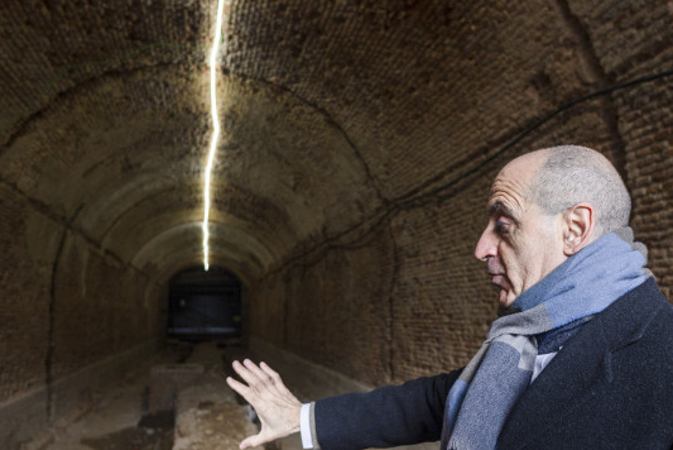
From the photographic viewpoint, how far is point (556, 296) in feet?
4.46

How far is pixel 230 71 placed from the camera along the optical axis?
7531 mm

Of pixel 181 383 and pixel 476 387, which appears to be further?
pixel 181 383

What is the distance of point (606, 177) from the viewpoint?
4.75 feet

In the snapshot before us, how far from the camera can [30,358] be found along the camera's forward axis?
9134 millimetres

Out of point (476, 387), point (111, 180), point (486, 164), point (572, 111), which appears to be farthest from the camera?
point (111, 180)

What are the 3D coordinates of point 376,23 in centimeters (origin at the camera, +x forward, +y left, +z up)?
(572, -42, 200)

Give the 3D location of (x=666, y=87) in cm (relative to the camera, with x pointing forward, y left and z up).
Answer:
(391, -235, 96)

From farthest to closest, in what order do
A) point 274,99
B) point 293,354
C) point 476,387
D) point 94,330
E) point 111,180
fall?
point 293,354, point 94,330, point 111,180, point 274,99, point 476,387

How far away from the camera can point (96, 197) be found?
36.8 ft

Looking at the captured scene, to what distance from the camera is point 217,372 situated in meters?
14.7

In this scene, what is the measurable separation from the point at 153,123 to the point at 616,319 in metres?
8.84

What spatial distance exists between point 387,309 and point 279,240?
828 centimetres

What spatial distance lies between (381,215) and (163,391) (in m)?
7.30

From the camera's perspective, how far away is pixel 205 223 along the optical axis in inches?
747

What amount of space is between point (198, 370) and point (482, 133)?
962cm

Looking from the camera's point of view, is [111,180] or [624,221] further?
[111,180]

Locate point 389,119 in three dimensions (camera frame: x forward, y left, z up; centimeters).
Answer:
(706, -68, 131)

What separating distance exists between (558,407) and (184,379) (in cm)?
1245

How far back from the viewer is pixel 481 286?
6.07m

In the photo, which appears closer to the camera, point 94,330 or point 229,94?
point 229,94

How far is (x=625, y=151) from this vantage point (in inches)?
168

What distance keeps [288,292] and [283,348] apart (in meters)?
2.68
